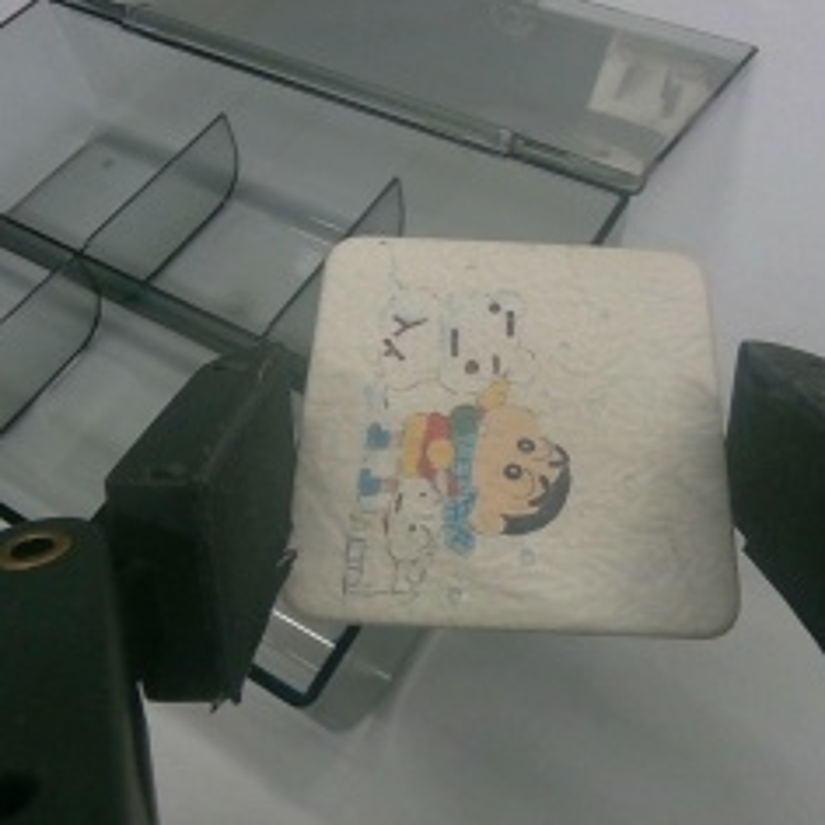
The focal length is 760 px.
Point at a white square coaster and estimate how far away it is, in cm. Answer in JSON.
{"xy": [512, 501], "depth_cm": 8.7}
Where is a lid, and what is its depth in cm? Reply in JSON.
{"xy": [547, 78], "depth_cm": 25.3}
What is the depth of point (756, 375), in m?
0.09
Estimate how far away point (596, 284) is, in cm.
9.8
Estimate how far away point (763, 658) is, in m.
0.15
